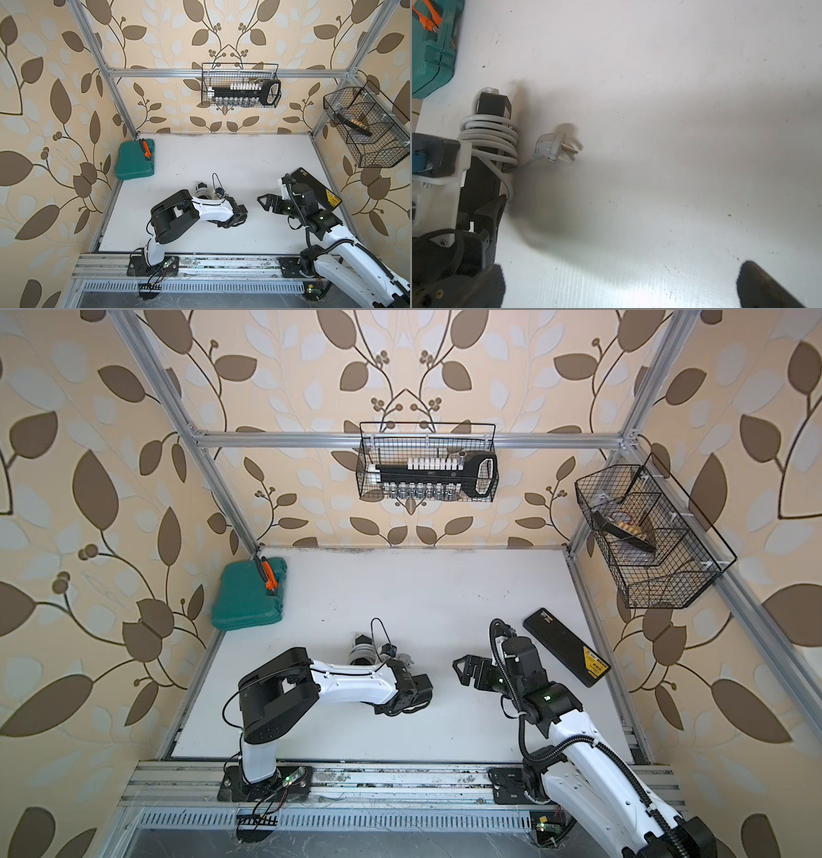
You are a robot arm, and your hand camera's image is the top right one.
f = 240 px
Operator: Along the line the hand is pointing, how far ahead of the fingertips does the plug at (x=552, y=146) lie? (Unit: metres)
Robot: about 0.182 m
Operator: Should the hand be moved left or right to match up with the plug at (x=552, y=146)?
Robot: left
